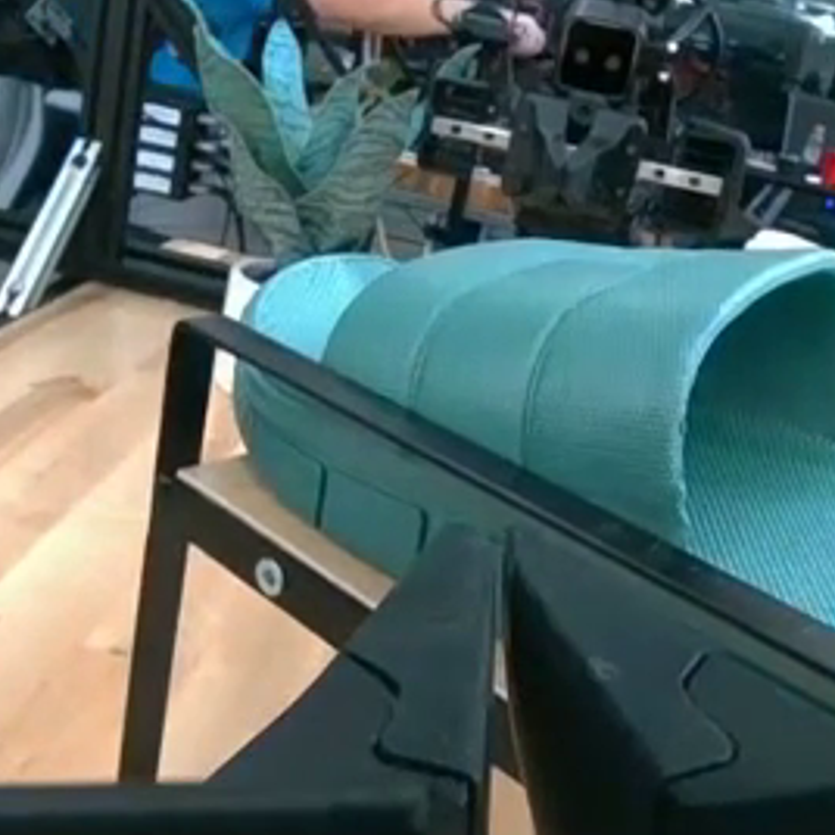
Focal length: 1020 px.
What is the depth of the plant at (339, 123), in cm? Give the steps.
Actual span ≈ 10.8 cm
Opposite edges: (229, 144), (412, 110)
Span in pixels = √((412 - 229)² + (144 - 110)²) = 186 px
Distance from the camera = focal length · actual span / span in pixels = 1020 · 10.8 / 186 = 59.2 cm
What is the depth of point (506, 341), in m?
0.185
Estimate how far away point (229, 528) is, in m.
0.210
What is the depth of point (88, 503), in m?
0.478
